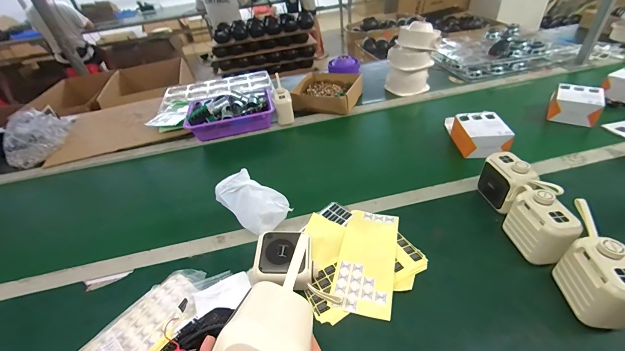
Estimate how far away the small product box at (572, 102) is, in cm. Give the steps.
Opposite edges: (549, 100), (604, 108)
Actual size ≈ 14.8 cm
Apparent size = sqrt((604 - 549)^2 + (108 - 100)^2) = 56 px
Focal length ≈ 280 px
Distance = focal length * actual size / apparent size = 280 * 14.8 / 56 = 74.0 cm
